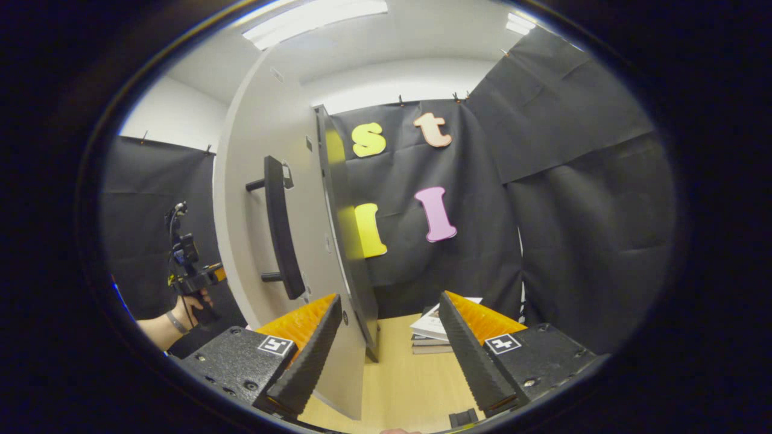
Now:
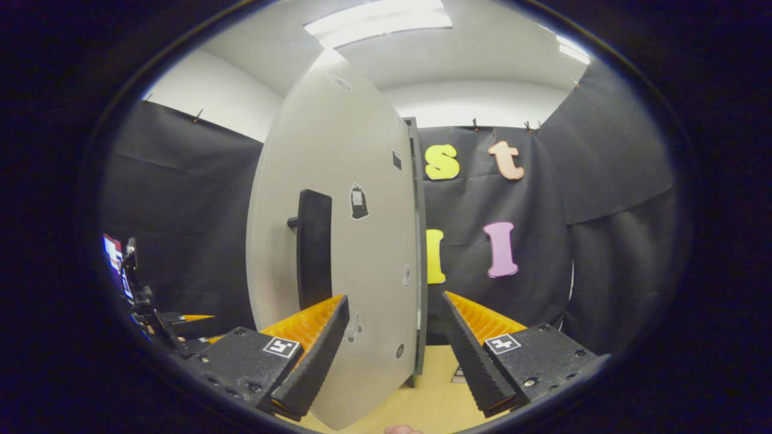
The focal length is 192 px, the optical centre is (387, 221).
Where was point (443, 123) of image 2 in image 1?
[369, 103]
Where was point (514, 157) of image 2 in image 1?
[440, 126]
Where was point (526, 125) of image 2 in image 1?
[454, 96]
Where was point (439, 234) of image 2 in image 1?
[373, 207]
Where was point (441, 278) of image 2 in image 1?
[383, 249]
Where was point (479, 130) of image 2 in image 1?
[404, 105]
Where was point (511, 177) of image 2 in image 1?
[438, 145]
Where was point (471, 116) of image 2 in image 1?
[397, 93]
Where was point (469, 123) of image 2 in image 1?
[395, 100]
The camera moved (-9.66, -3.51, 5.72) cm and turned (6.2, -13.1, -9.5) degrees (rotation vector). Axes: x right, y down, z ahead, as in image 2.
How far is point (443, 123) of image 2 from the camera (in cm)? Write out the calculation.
Match in image 1: (369, 103)
Lens distortion: too large to triangulate
Depth ≈ 105.2 cm
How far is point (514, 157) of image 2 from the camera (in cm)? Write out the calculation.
Match in image 1: (440, 126)
Lens distortion: too large to triangulate
Depth ≈ 83.9 cm
